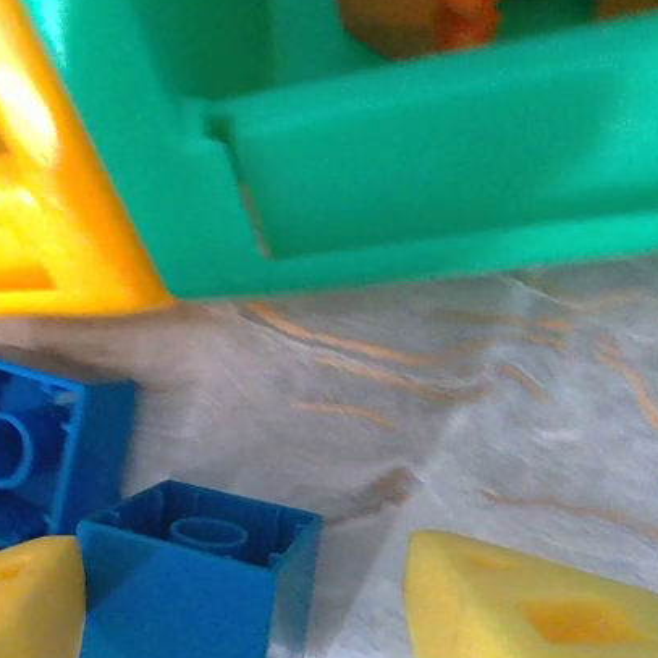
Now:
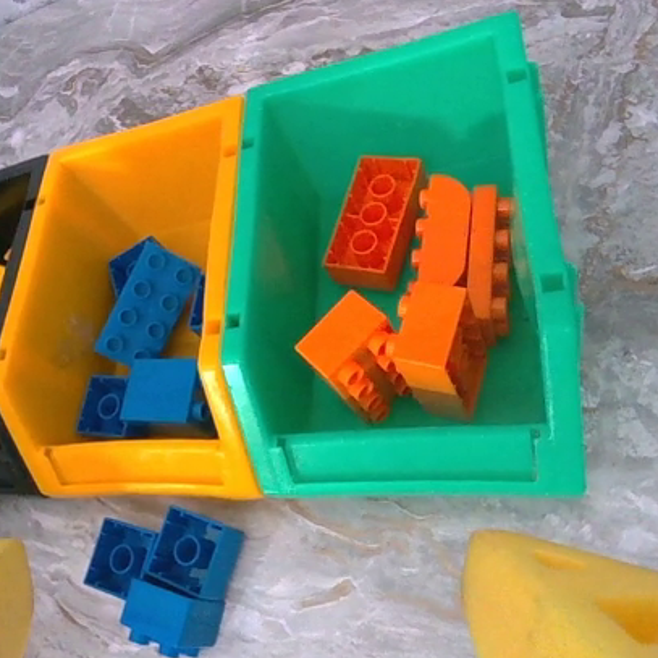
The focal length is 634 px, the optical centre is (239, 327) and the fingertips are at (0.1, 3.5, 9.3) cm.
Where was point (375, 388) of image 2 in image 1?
out of view
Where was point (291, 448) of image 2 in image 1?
[245, 142]
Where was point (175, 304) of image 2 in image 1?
out of view
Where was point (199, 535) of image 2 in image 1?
[27, 408]
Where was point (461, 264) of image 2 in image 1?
out of view
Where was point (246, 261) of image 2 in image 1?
out of view
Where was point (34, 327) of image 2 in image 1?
out of view
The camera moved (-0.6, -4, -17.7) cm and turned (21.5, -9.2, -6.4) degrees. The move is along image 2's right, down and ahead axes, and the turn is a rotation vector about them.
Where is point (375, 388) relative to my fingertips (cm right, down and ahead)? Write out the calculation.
Same point in image 1: out of view, so can't triangulate
Depth by eye ≈ 26.1 cm
Right of the camera = (x − centre x) × depth ÷ focal length = (375 − 239) × 26.1 ÷ 634 = 5.6 cm
Down from the camera = (y − centre y) × depth ÷ focal length = (388 − 327) × 26.1 ÷ 634 = 2.5 cm
From the fingertips = (right, down, depth) − fingertips = (5.6, 2.5, 26.1) − (0.1, 3.5, 9.3) = (5.5, -1.0, 16.8) cm
Between the fingers? no
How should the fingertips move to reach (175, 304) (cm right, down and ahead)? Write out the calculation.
Same point in image 1: out of view, so can't triangulate
Depth by eye ≈ 33.1 cm
Right of the camera = (x − centre x) × depth ÷ focal length = (175 − 239) × 33.1 ÷ 634 = -3.3 cm
Down from the camera = (y − centre y) × depth ÷ focal length = (304 − 327) × 33.1 ÷ 634 = -1.2 cm
From the fingertips = (right, down, depth) − fingertips = (-3.3, -1.2, 33.1) − (0.1, 3.5, 9.3) = (-3.4, -4.7, 23.8) cm
Between the fingers? no
